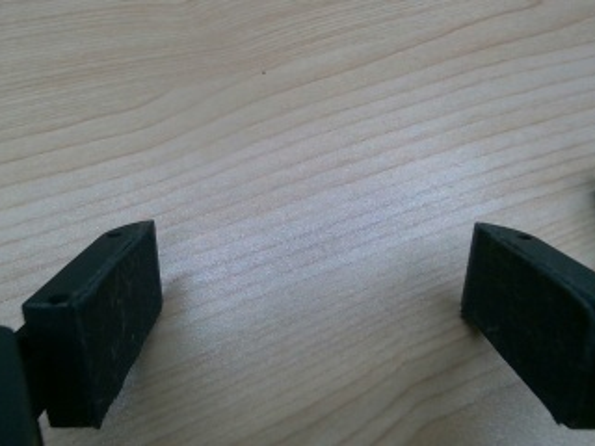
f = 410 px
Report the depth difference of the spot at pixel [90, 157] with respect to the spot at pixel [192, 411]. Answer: 3.2cm.
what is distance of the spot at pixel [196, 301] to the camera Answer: 10.1cm.
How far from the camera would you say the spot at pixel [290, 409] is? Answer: 9.1cm.
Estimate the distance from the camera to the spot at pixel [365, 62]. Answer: 14.8cm.
